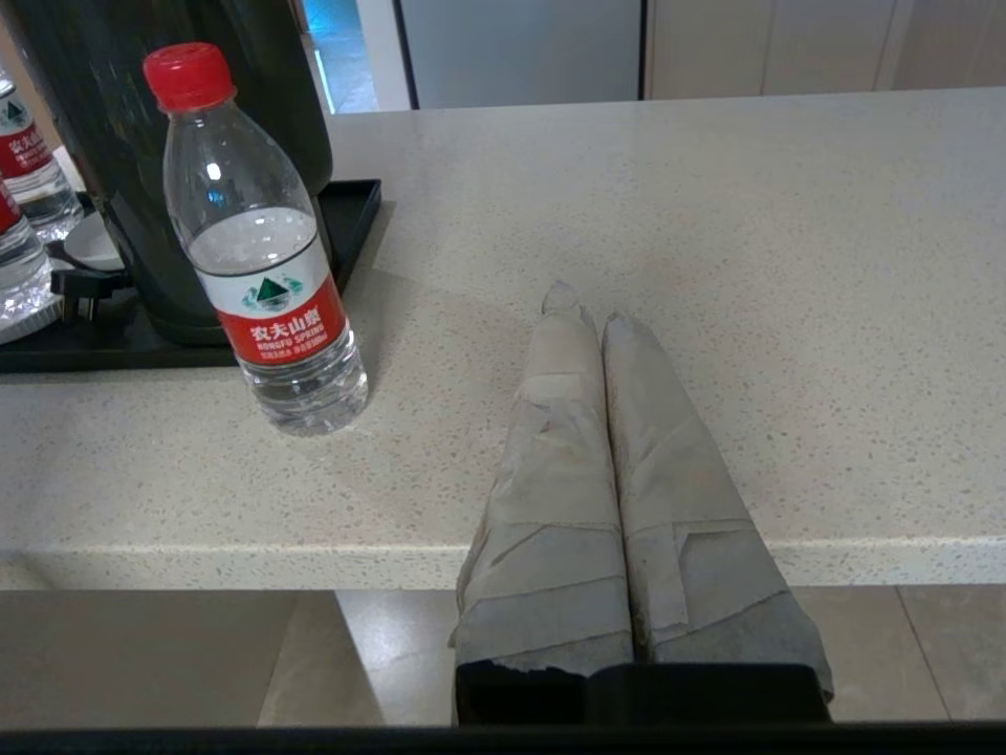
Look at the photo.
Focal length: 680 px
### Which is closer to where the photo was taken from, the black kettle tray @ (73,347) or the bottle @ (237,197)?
bottle

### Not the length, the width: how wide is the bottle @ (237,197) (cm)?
6.0

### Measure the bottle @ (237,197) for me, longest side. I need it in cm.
20.2

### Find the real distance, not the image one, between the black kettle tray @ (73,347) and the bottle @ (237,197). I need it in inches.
10.5

